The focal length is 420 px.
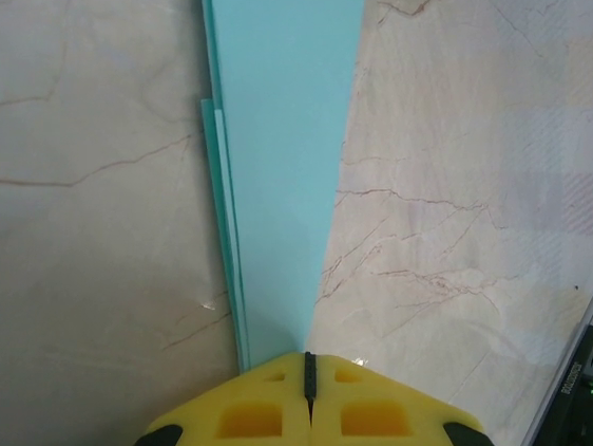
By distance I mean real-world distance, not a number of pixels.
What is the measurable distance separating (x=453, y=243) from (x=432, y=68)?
63 mm

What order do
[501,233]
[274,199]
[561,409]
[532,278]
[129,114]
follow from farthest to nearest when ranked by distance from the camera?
[561,409] → [532,278] → [501,233] → [274,199] → [129,114]

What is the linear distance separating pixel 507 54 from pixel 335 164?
0.130 m

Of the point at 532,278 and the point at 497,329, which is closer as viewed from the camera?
the point at 497,329

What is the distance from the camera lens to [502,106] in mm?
179

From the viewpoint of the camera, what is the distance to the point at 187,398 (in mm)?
77

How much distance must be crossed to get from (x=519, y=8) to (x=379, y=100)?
12.6 cm

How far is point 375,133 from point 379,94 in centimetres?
1.1

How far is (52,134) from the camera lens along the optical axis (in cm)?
5.8

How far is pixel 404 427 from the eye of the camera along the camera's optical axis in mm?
65

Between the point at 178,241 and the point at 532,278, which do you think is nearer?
the point at 178,241

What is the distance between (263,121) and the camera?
0.268ft

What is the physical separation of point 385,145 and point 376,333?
54 millimetres

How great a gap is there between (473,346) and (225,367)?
13.4cm

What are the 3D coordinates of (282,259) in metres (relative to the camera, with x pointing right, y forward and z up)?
(-0.003, 0.088, -0.008)

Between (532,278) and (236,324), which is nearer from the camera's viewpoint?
(236,324)

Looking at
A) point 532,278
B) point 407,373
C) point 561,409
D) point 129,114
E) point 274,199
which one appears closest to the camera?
point 129,114

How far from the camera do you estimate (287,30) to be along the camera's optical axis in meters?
0.084

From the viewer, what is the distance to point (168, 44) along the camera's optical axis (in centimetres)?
6.9

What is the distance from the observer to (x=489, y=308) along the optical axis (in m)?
0.188

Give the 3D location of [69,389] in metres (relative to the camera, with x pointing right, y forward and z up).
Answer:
(-0.034, 0.062, -0.025)

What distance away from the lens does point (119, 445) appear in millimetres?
69

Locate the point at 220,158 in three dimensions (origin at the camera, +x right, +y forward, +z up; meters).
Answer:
(-0.014, 0.076, 0.012)
